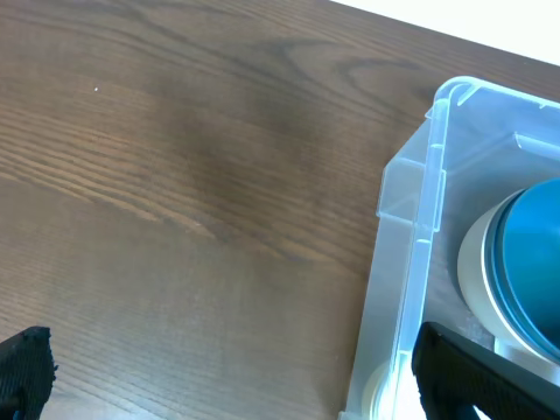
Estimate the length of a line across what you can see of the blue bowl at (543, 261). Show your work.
Real size ≈ 14.6 cm
Edges: (543, 183), (543, 354)
Size in pixels = 354 − 183 = 171 px
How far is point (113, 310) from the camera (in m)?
0.370
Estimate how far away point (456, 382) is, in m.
0.078
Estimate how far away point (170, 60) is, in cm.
45.4
